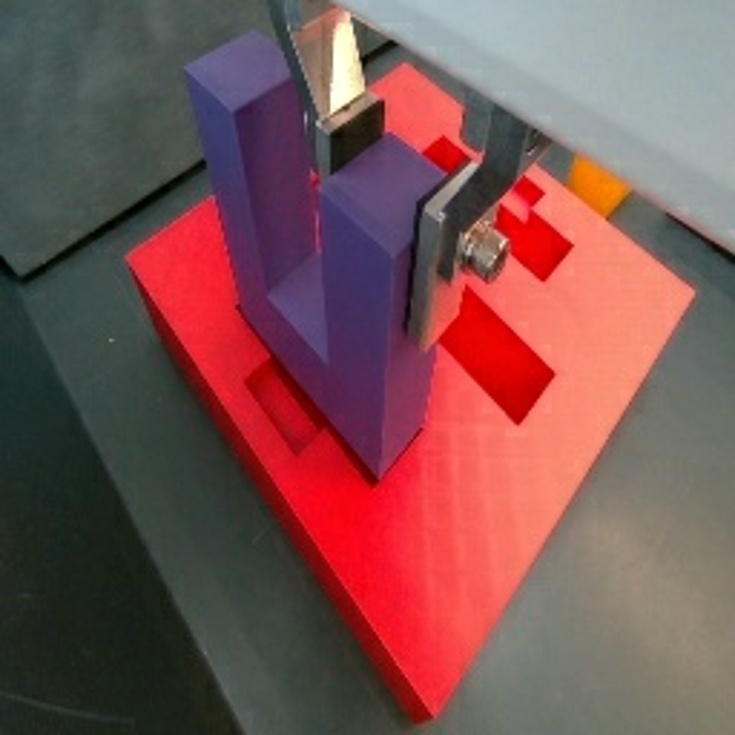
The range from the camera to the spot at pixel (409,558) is 186 mm.
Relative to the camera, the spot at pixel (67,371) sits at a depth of 279 mm.
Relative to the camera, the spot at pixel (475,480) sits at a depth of 201 mm.
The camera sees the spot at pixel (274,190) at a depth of 174 mm.
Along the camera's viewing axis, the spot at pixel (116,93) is 322 mm out.
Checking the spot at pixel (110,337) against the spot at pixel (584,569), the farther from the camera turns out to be the spot at pixel (110,337).
